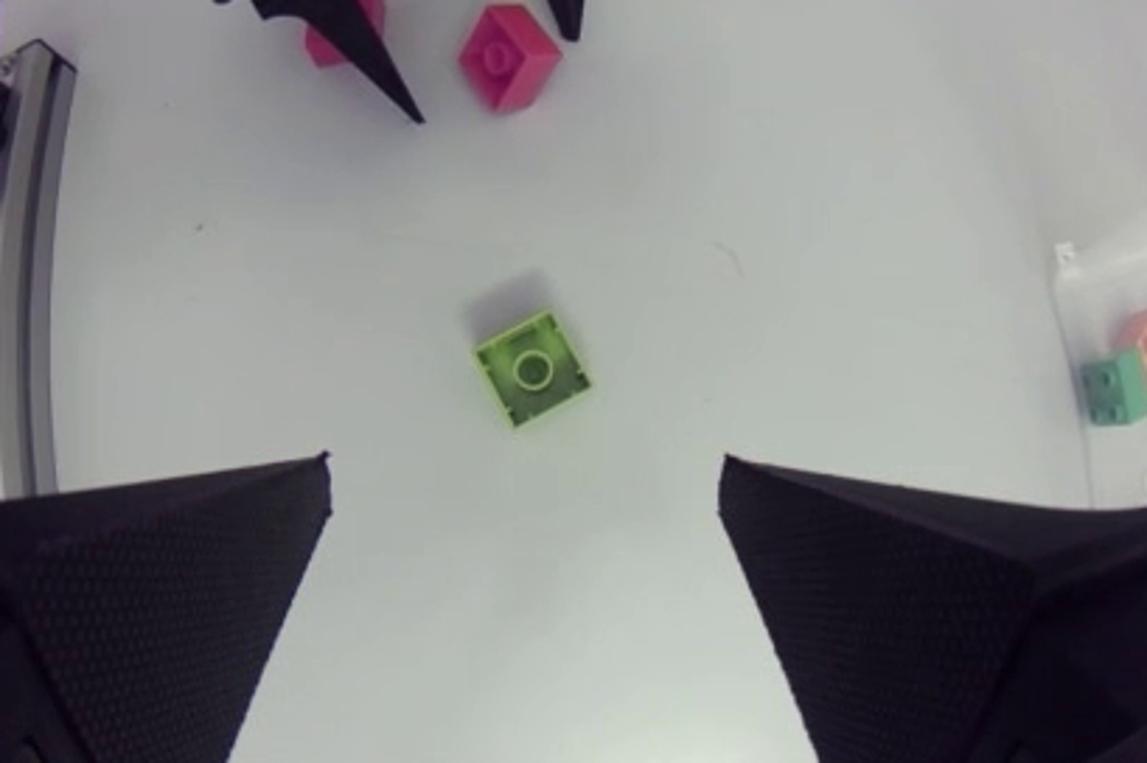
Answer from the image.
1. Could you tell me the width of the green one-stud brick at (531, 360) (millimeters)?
I'd estimate 31 millimeters.
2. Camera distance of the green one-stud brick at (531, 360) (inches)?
Depth: 8.7 inches.
